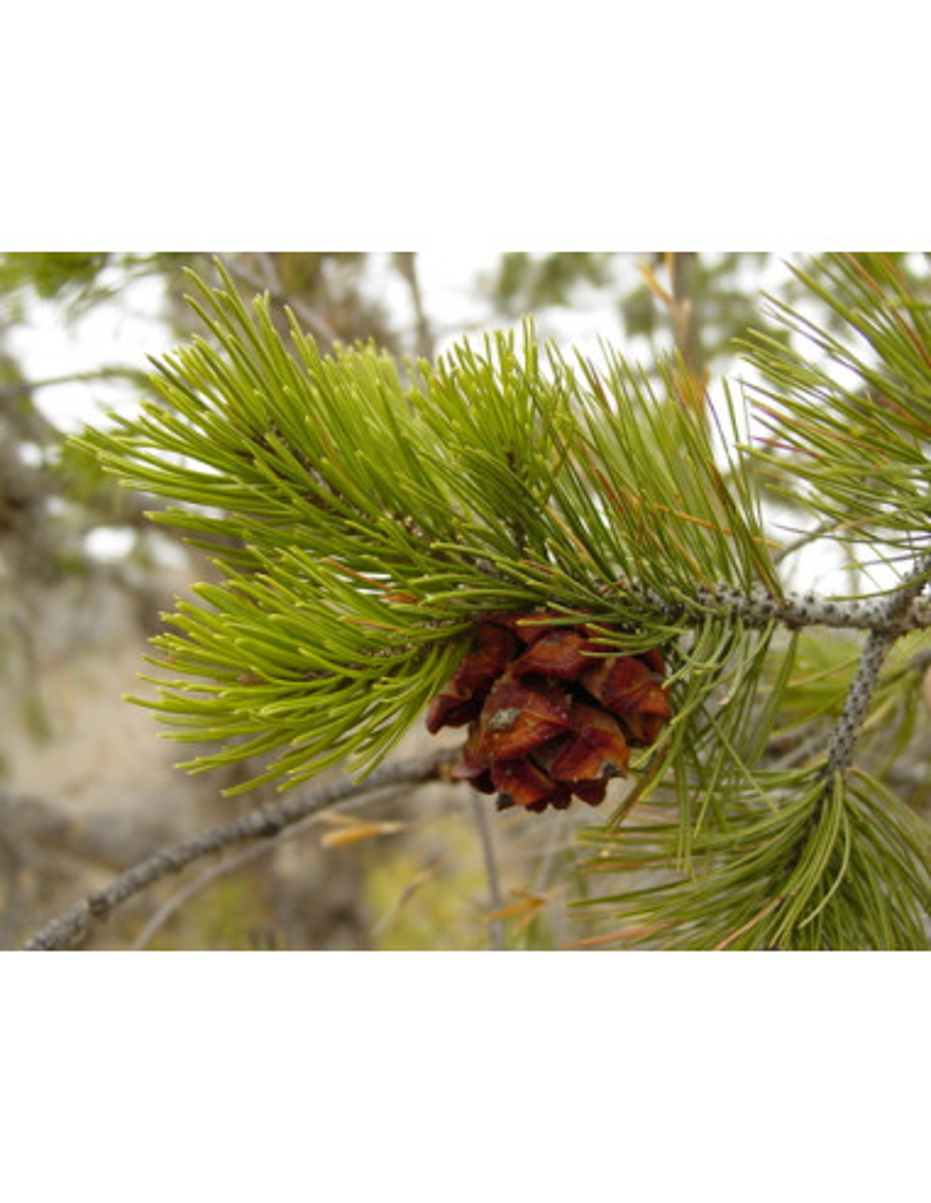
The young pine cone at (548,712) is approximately 4.3 cm in width.
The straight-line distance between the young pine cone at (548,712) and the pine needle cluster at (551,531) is 3.4 cm.
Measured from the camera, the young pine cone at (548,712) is 28.3 cm away.
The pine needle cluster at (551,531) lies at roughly 29.5 cm from the camera.
